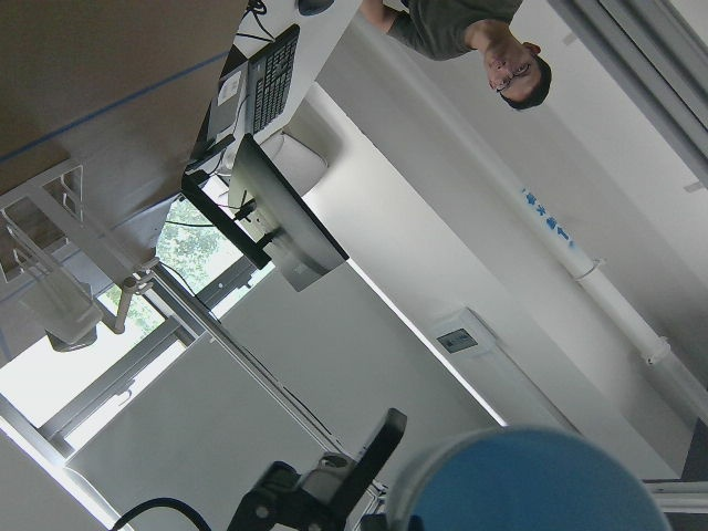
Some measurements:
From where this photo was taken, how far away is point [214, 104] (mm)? about 948mm
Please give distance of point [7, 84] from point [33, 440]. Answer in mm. about 2196mm
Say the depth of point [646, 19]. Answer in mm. about 404mm
